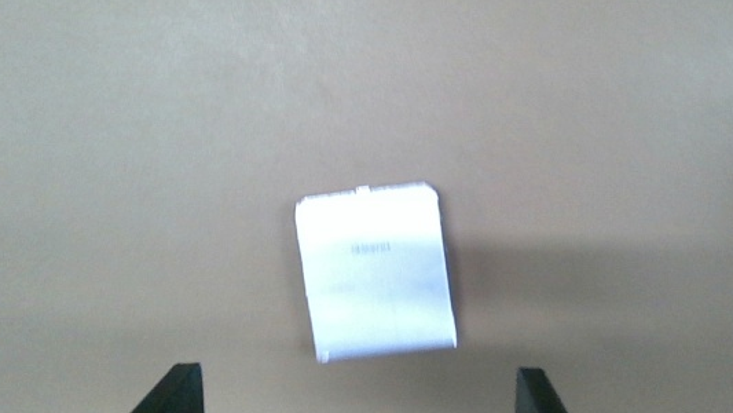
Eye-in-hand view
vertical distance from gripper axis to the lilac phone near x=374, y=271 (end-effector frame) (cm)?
You need 0.3 cm up.
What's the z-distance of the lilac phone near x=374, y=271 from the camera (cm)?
Close to 27.3 cm.
